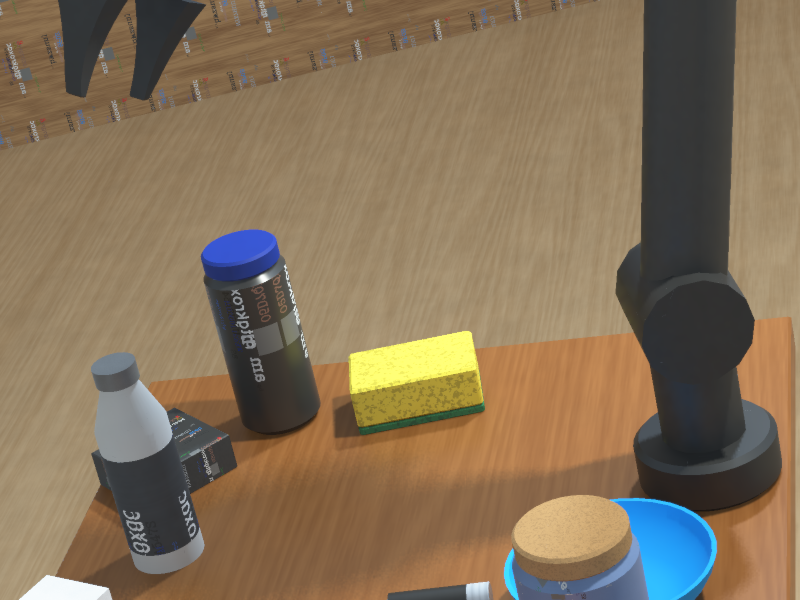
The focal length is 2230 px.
Give the depth of the bottle located at column 144, row 469 relative to the camera. In feet, please. The z-distance from the camera to the bottle located at column 144, row 469 is 4.9 ft.
Give the depth of the sponge located at column 415, row 383 relative to the camera. In feet, please. The z-distance from the camera to the sponge located at column 415, row 383 is 5.3 ft.
Give the depth of the jar located at column 260, row 332 relative to the camera. In feet, please. The z-distance from the camera to the jar located at column 260, row 332 is 5.3 ft.
